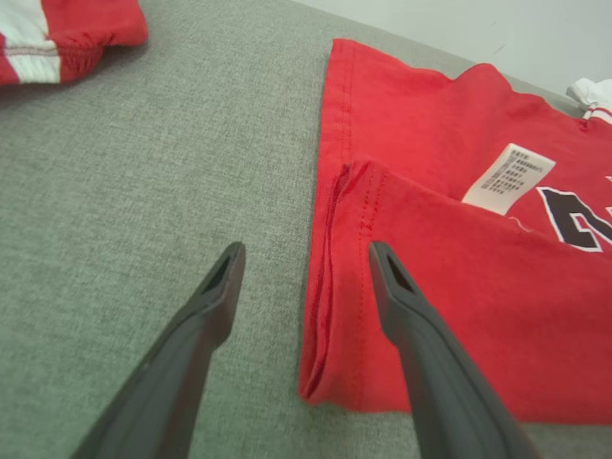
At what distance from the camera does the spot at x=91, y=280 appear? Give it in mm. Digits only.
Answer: 109
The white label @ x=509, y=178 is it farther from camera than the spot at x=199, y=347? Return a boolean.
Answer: True
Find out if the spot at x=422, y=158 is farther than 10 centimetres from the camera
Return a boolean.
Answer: True
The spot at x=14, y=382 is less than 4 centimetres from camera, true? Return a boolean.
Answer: False
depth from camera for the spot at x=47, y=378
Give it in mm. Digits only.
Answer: 94
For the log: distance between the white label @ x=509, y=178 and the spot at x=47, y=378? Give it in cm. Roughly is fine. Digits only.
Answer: 19
